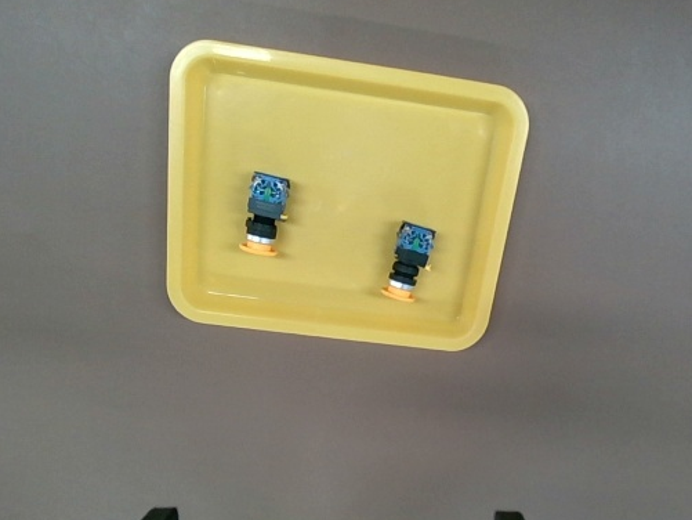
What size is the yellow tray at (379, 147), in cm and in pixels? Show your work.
Real size ≈ 33.1 cm
Edges: (169, 176), (508, 224)
Size in pixels = √((508 - 169)² + (224 - 176)²) = 342 px
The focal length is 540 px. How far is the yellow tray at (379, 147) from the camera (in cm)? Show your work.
Distance = focal length × real size / size in pixels = 540 × 33.1 / 342 = 52.3 cm
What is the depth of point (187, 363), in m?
0.591
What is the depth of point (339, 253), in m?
0.560
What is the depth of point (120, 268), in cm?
55.5
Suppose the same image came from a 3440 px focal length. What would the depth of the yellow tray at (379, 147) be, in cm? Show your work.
Distance = focal length × real size / size in pixels = 3440 × 33.1 / 342 = 332.9 cm
